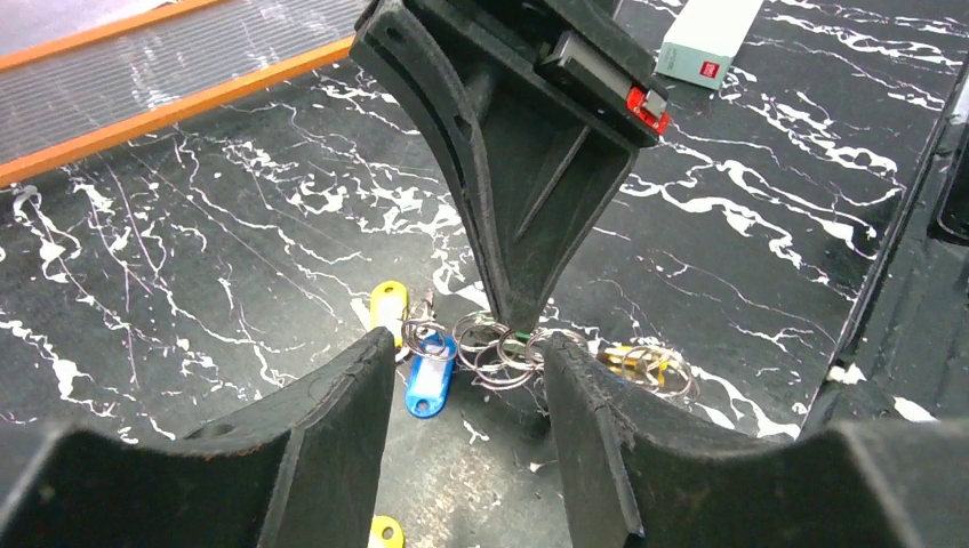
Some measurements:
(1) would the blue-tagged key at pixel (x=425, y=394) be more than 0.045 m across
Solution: No
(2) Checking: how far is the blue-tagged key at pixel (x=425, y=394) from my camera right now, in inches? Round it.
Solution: 10 in
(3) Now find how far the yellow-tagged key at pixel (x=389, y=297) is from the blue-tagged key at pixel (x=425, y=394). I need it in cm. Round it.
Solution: 7 cm
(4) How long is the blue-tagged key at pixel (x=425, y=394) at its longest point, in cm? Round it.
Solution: 4 cm
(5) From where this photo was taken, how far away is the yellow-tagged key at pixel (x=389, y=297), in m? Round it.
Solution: 0.30 m
